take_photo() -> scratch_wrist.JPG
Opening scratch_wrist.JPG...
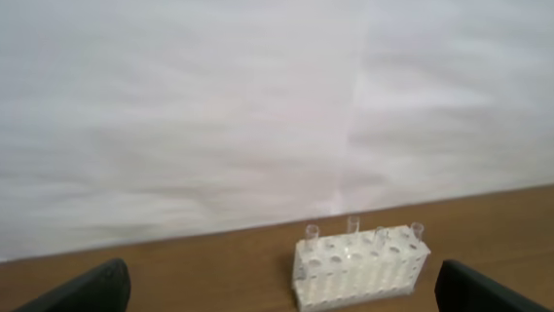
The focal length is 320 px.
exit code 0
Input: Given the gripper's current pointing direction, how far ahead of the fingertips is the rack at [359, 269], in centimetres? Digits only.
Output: 24.0
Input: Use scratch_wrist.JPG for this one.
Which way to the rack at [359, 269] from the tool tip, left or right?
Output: right
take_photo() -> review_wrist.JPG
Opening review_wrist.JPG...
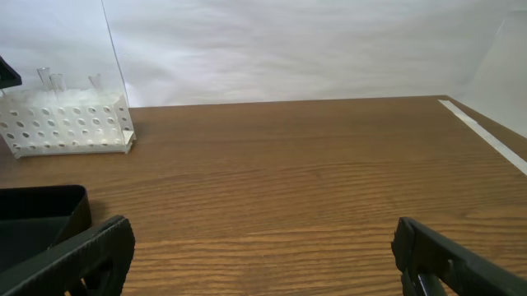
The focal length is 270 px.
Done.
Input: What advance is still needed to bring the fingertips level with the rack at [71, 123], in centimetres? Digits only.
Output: 27.8
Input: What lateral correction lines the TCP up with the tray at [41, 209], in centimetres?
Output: 27.8 left
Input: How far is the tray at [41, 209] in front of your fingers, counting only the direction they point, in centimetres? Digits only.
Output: 14.3
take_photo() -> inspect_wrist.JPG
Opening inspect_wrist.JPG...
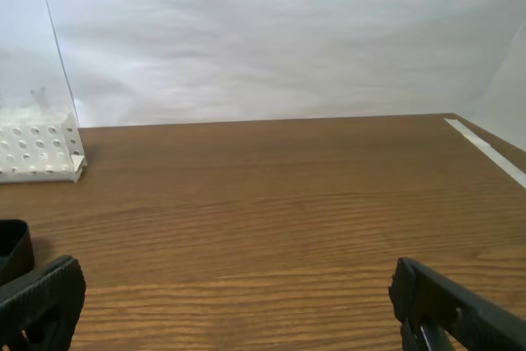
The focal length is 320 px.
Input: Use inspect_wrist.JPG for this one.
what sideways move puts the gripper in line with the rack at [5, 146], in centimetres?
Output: 32.1 left
